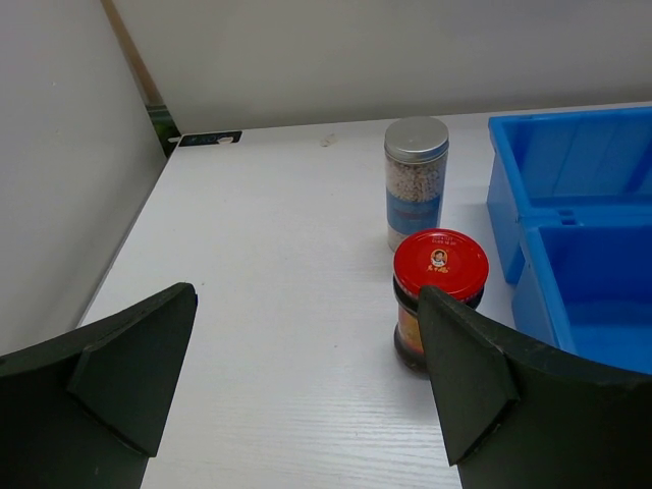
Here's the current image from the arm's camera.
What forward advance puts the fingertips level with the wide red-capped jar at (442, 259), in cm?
9.3 cm forward.
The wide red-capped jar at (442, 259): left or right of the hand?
I'm going with right.
